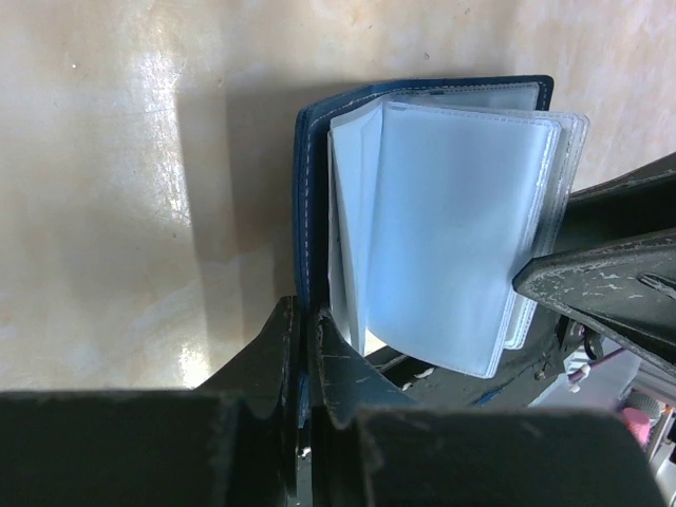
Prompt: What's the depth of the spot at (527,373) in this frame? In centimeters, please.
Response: around 38.2 centimeters

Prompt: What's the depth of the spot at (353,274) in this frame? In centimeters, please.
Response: around 14.4 centimeters

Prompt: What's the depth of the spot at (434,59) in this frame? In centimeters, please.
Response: around 18.4 centimeters

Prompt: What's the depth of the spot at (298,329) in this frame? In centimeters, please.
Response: around 11.6 centimeters

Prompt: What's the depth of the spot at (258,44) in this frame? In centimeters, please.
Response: around 12.9 centimeters

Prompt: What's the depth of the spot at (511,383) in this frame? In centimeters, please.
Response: around 36.4 centimeters

